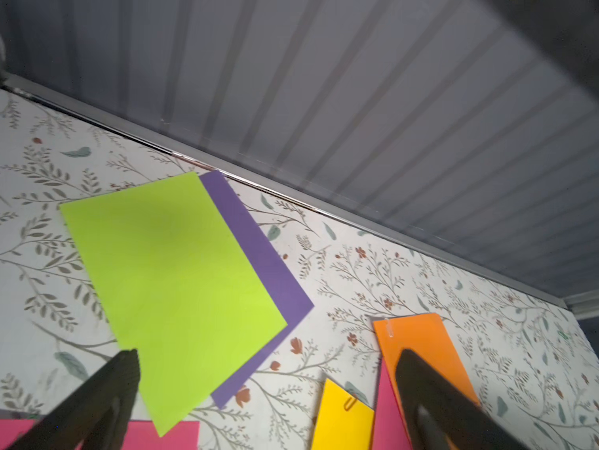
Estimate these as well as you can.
State whether the pale clip at (389, 328) appears left or right of the gripper.
Right!
State whether the orange clip at (350, 403) appears left or right of the gripper.
Right!
Check the wrist cam and decide if the hand goes up or down to aim at the orange clip at (350, 403).
The answer is down.
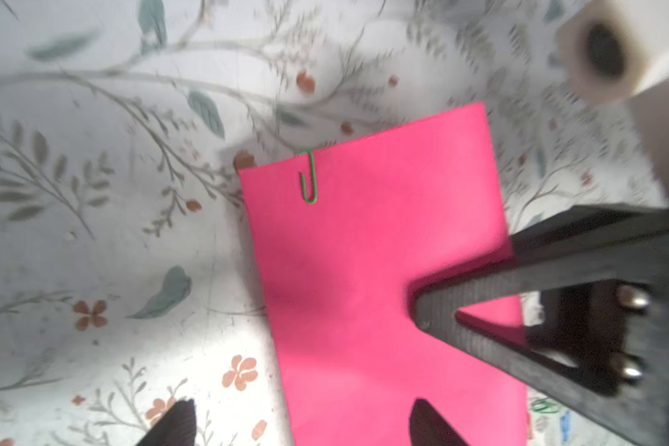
State whether the magenta sheet at (358, 253) appears left or right of the gripper.
Right!
Check the wrist cam and decide if the hand goes up or down to aim at the magenta sheet at (358, 253).
The answer is up.
